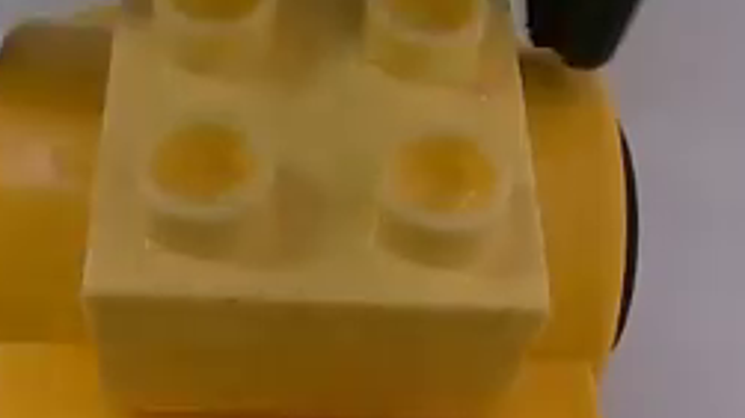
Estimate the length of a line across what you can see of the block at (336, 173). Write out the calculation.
Physical span ≈ 3.2 cm
Edge pixels: (97, 164), (533, 182)
Span in pixels = √((533 − 97)² + (182 − 164)²) = 436 px
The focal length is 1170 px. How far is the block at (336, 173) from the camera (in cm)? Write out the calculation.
Distance from the camera = focal length × physical span ÷ span in pixels = 1170 × 3.2 ÷ 436 = 8.6 cm
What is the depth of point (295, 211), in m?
0.083
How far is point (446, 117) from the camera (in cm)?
8.7
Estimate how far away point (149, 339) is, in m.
0.083
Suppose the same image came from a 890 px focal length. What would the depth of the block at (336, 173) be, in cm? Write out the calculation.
Distance from the camera = focal length × physical span ÷ span in pixels = 890 × 3.2 ÷ 436 = 6.5 cm
